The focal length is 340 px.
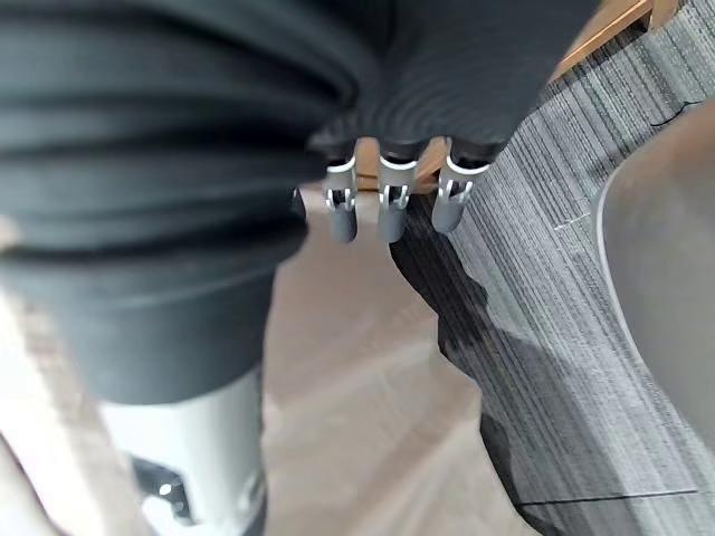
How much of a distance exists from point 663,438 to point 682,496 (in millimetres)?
91

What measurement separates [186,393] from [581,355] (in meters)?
0.627

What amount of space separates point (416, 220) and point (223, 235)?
2.093 feet

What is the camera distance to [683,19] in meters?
0.426

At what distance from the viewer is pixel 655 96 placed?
0.453 m

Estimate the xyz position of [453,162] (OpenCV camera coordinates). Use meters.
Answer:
(0.038, -0.044, 0.124)

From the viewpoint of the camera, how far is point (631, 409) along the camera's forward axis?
19.88 inches

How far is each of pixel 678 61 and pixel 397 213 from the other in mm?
551

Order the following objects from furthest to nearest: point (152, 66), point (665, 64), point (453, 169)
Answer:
point (665, 64) > point (453, 169) > point (152, 66)

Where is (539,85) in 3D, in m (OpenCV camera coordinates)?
(0.039, -0.040, 0.069)

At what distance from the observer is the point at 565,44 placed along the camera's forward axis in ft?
0.201

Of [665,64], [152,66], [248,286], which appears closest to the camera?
[152,66]

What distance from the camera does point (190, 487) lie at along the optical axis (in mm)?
67

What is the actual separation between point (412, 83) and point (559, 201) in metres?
0.573

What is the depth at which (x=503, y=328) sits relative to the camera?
1.953 feet

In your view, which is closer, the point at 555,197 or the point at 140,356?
the point at 140,356

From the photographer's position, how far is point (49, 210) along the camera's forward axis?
4.6 cm

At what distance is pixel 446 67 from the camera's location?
62mm

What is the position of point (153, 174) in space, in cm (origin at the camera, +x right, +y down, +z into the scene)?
(-2.6, -1.4, 4.6)

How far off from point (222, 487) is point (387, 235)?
146 mm

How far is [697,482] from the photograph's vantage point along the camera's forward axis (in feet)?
1.532

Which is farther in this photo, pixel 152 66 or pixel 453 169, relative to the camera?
pixel 453 169

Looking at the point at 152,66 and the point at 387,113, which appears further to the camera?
the point at 387,113
